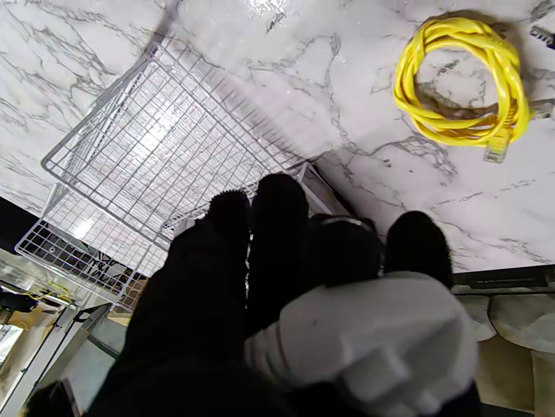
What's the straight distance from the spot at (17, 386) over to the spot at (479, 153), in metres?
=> 3.79 m
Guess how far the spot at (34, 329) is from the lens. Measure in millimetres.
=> 3418 mm
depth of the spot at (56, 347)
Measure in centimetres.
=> 271 cm
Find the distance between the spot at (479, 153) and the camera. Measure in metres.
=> 0.27 m
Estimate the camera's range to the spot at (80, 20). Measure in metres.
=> 0.29 m
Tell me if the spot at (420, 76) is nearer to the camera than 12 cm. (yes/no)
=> no
